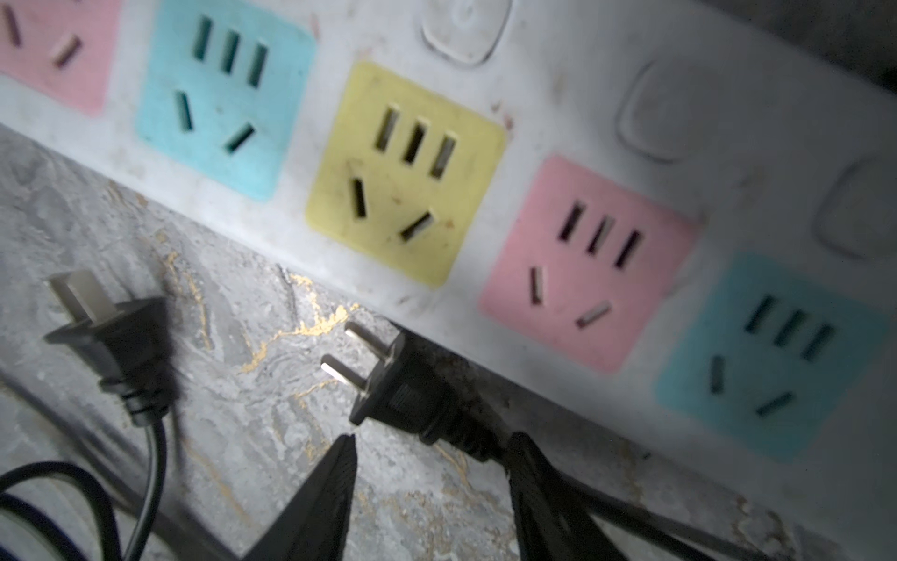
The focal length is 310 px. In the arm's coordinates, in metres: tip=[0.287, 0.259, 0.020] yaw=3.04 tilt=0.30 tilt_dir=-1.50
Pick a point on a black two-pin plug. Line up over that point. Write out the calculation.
Black two-pin plug: pixel (397, 383)
Going straight down, the gripper lands at: (436, 452)
Offset right in the picture ≈ -0.012 m
Offset up in the picture ≈ 0.022 m
Picture right, in the arm's axes = (cos(yaw), sin(yaw)) = (cos(3.04), sin(3.04)) = (-0.995, 0.101)
Picture up, in the arm's axes = (-sin(yaw), cos(yaw)) = (-0.101, -0.995)
Move = offset right * picture right + offset up * picture up = -0.012 * (-0.995, 0.101) + 0.022 * (-0.101, -0.995) = (0.010, -0.023) m
Goal = tip + move = (0.287, 0.259) + (0.010, -0.023) = (0.297, 0.236) m
Distance to move = sqrt(0.010^2 + (-0.023)^2) = 0.025 m
Already lined up (within 0.02 m)? 0.025 >= 0.02, so no
